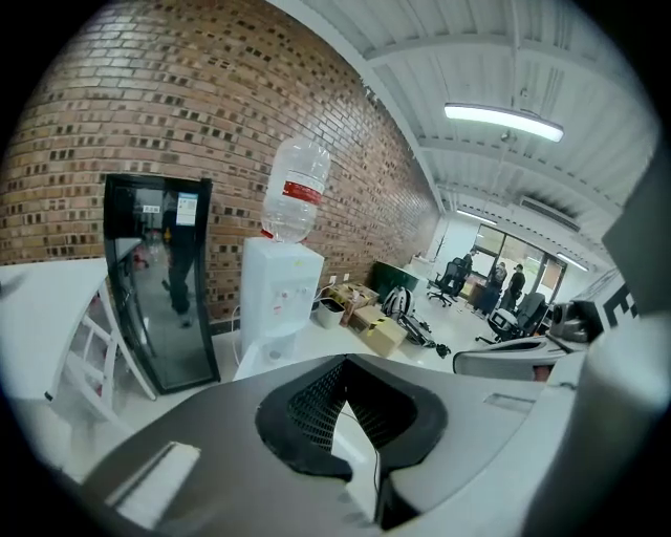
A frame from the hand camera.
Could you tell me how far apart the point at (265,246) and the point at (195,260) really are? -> That's roughly 273 mm.
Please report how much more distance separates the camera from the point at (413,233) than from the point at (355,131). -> It's 2006 mm farther away.
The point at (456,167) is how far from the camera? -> Around 2343 mm.
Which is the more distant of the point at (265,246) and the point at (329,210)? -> Probably the point at (329,210).
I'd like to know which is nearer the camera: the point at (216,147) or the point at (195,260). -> That's the point at (195,260).
